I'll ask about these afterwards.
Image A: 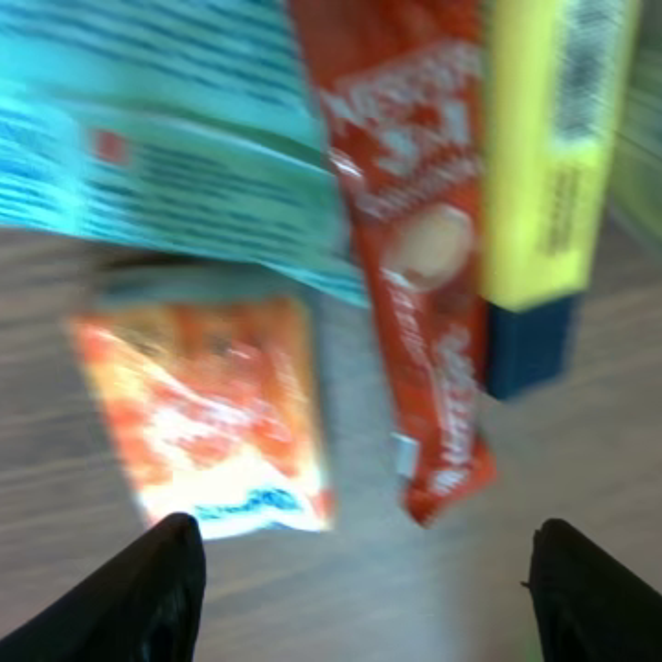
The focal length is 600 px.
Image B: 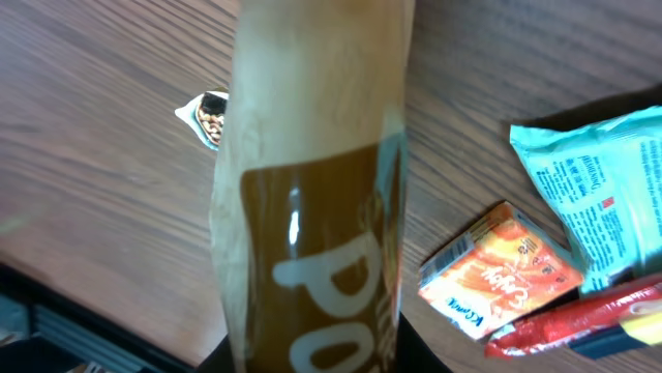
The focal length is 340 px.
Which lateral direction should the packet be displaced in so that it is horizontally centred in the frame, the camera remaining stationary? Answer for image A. Right
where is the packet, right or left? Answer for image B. Right
